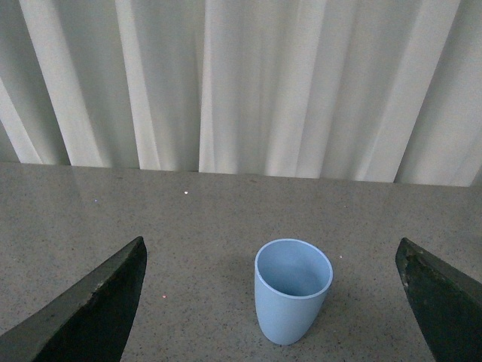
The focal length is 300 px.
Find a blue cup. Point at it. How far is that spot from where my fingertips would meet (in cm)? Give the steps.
Where the fingertips would meet: at (267, 248), depth ≈ 10.2 cm
Blue cup: at (294, 273), depth ≈ 36.2 cm
Ahead = object depth − fingertip depth = 36.2 − 10.2 = 26.0 cm
Right of the fingertips ≈ 5.5 cm
Down from the fingertips ≈ 8.5 cm
Total distance = √(ahead² + right² + down²) = √(26.0² + 5.5² + 8.5²) = 27.9 cm
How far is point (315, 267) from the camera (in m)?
0.337
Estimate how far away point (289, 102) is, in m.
0.563
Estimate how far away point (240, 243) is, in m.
0.482
